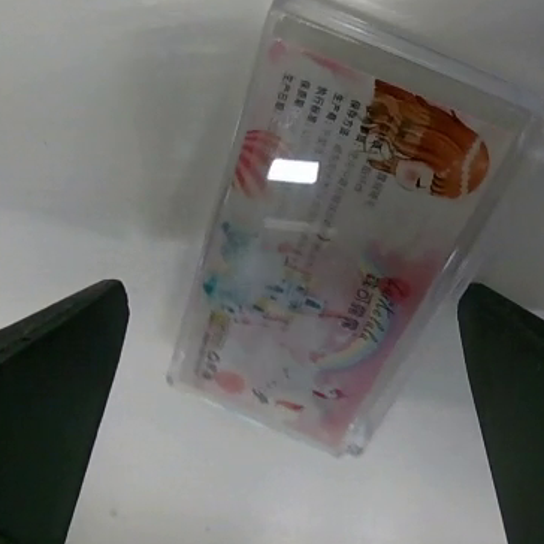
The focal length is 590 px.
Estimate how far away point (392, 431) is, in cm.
17.8
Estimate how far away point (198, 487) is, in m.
0.220
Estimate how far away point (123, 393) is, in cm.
20.0
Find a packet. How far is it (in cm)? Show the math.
Position in the image: (353, 241)
Opposite edges: (223, 175), (461, 291)
Span in pixels = √((461 − 223)² + (291 − 175)²) = 265 px
Real span ≈ 6.6 cm
Distance from the camera = focal length × real span ÷ span in pixels = 590 × 6.6 ÷ 265 = 14.7 cm
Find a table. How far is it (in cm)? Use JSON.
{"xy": [47, 17], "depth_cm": 13.4}
